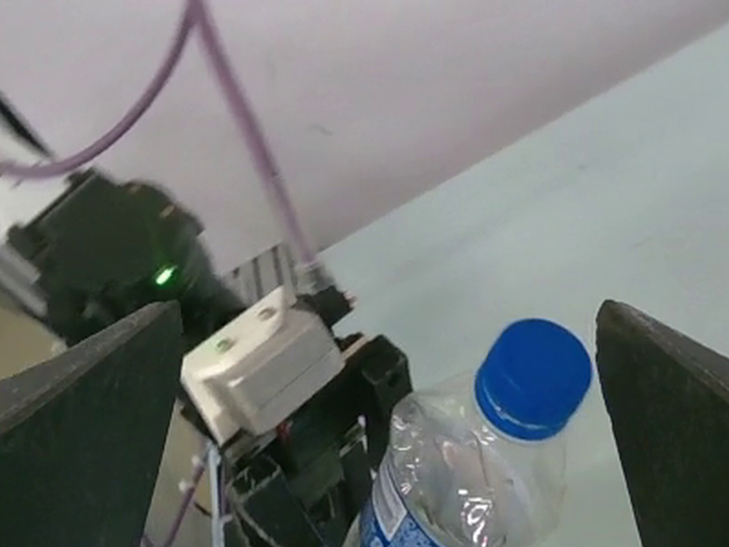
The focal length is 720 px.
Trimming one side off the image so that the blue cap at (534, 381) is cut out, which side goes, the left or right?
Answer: right
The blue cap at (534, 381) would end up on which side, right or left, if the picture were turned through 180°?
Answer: left
